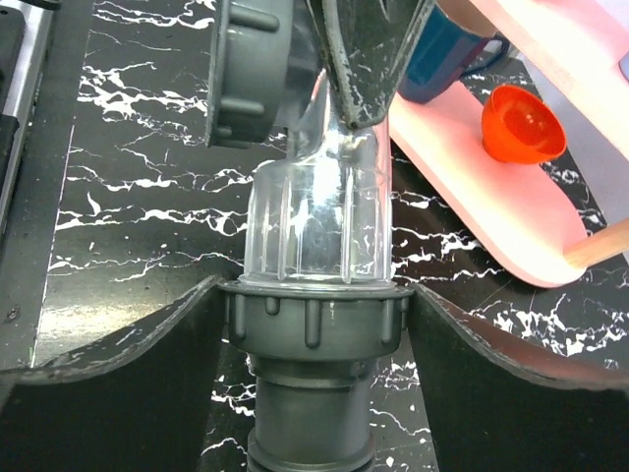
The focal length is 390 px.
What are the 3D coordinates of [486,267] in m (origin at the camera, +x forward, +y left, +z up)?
(0.446, -0.196, -0.032)

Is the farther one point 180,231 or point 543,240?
point 543,240

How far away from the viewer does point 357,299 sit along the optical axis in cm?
11.3

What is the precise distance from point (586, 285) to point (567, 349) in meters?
0.111

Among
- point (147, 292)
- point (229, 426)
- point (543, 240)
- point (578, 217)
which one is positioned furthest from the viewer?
point (578, 217)

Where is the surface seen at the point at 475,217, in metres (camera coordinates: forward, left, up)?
(0.438, -0.179, 0.026)

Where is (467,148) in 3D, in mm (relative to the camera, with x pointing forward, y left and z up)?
(488, -190, 116)

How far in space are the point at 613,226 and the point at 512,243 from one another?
0.335 feet

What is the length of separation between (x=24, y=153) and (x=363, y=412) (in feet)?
1.188

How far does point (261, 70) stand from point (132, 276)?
0.820ft

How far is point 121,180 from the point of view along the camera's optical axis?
34.0 cm

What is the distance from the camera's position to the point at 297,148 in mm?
131

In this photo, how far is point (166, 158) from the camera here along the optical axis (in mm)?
366

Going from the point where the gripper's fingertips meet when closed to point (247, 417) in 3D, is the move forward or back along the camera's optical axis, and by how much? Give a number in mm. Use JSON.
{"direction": "forward", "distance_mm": 140}

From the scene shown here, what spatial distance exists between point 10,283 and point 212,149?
8.01 inches

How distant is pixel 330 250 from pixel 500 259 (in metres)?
0.374

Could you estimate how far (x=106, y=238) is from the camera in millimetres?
313

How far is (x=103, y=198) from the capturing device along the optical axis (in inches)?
12.88

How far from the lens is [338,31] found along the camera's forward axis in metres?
0.113

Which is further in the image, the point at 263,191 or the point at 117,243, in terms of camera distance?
the point at 117,243

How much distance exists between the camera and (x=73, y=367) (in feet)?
0.255

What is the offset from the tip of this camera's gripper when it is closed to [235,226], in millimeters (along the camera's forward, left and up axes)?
(209, 75, 32)

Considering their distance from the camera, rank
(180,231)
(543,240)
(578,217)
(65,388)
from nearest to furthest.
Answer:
1. (65,388)
2. (180,231)
3. (543,240)
4. (578,217)

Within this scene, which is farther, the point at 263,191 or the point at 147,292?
the point at 147,292

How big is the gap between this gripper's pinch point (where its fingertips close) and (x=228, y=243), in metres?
0.215

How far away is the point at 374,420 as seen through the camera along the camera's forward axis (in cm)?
32.1

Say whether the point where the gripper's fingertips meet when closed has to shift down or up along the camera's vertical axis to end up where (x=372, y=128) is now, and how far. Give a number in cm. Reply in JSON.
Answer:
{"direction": "up", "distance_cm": 5.5}
